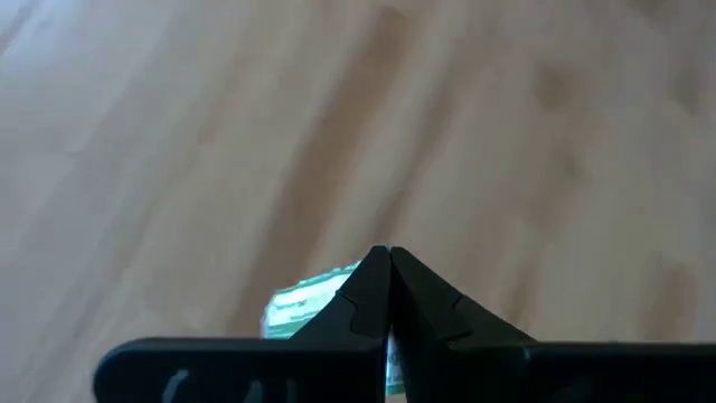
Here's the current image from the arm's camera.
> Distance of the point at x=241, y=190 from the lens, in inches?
9.6
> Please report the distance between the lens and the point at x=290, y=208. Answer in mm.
245
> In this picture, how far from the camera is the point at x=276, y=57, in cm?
26.7
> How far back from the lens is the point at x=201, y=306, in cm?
22.8
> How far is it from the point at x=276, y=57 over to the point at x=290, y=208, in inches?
4.5
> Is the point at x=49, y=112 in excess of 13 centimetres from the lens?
yes
